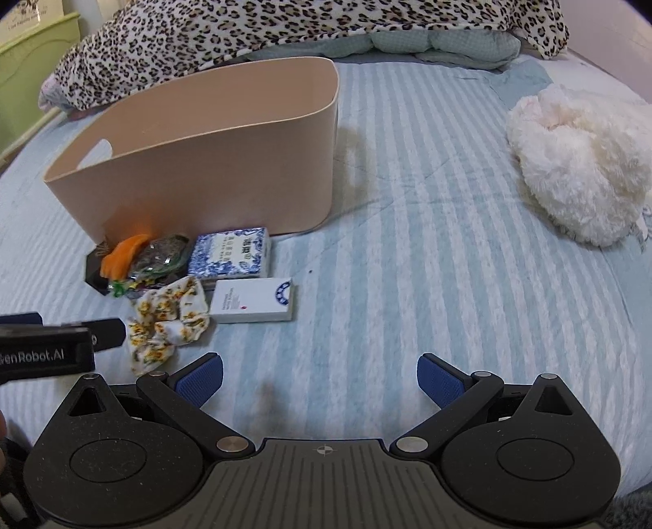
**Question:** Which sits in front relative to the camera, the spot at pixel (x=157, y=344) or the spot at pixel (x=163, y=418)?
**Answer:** the spot at pixel (x=163, y=418)

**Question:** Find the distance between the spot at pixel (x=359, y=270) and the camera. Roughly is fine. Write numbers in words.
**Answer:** two hundred thirty-seven millimetres

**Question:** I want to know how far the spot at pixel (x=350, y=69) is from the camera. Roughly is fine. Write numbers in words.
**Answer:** five hundred eighteen millimetres

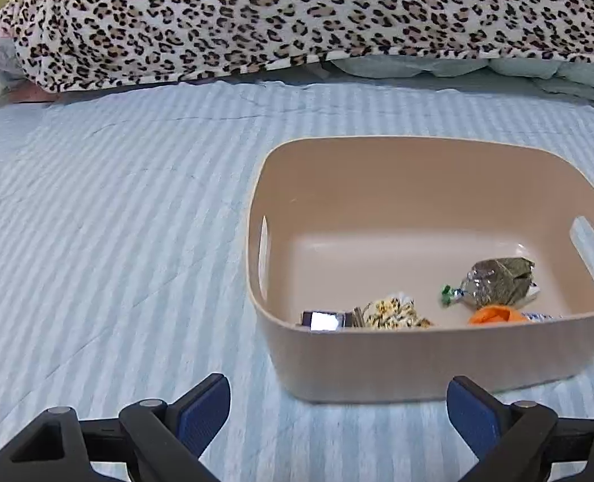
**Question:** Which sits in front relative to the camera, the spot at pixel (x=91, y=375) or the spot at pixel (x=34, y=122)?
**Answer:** the spot at pixel (x=91, y=375)

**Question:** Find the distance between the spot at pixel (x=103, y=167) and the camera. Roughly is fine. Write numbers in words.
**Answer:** five hundred forty millimetres

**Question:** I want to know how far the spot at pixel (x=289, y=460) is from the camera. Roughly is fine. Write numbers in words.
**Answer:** two hundred seventy-four millimetres

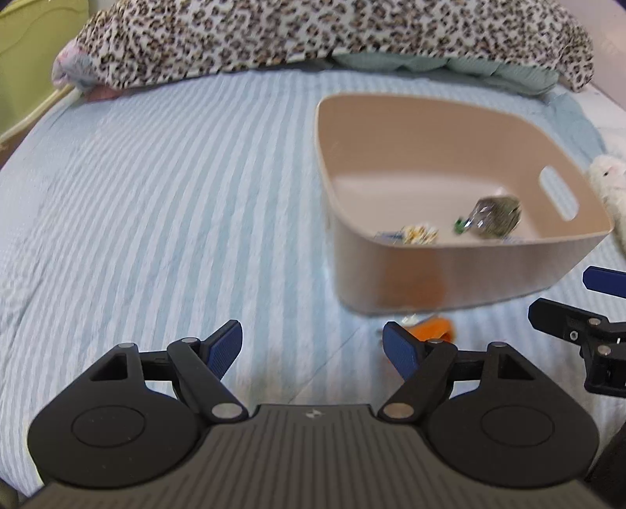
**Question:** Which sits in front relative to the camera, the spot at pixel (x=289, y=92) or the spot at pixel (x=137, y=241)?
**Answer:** the spot at pixel (x=137, y=241)

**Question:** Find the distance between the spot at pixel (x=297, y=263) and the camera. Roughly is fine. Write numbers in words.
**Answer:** two hundred seventy-seven millimetres

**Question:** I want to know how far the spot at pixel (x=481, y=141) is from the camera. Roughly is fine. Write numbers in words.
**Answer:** three hundred seven millimetres

